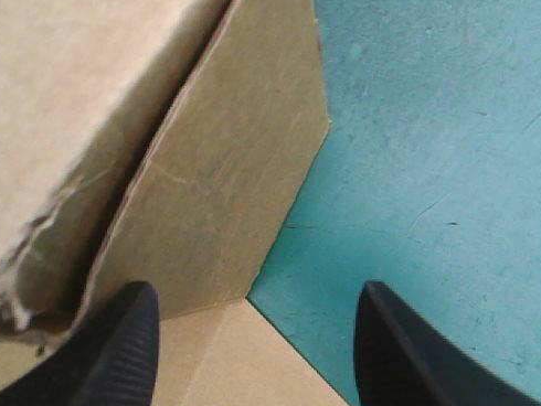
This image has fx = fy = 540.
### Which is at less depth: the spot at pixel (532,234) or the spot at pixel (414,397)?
The spot at pixel (414,397)

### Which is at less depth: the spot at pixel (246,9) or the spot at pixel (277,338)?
The spot at pixel (246,9)

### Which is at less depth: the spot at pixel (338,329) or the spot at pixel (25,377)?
The spot at pixel (25,377)

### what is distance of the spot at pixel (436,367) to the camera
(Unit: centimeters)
8.6 centimetres

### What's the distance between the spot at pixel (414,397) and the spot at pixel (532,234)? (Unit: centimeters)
20.2 centimetres

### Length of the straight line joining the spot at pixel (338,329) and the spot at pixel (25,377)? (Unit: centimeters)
20.7 centimetres

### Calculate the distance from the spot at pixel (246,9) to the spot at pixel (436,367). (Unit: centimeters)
7.4 centimetres

